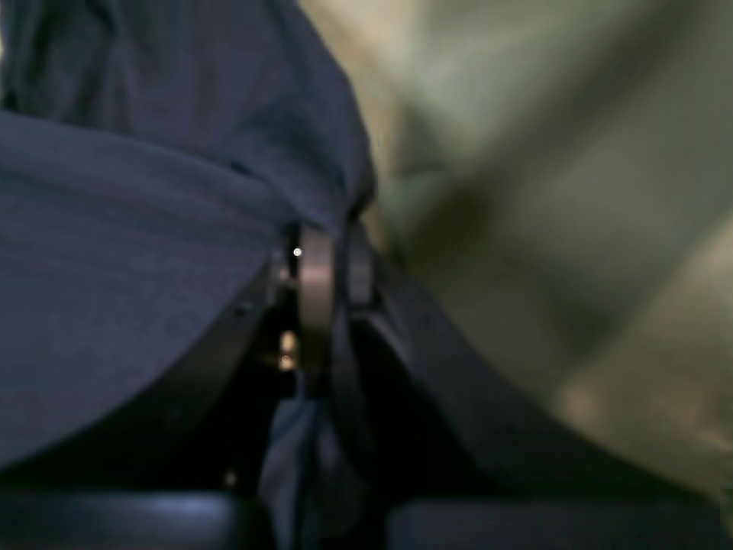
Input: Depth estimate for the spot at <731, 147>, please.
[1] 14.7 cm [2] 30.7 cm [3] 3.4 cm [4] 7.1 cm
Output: 1
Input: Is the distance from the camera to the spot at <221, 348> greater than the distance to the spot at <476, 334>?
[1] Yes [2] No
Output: 2
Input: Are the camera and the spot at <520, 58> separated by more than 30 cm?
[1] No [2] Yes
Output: 1
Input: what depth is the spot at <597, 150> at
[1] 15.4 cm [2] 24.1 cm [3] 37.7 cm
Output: 1
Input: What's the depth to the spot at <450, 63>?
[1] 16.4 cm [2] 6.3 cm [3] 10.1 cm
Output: 1
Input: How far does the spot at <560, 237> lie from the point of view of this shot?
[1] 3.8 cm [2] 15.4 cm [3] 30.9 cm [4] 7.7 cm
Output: 2
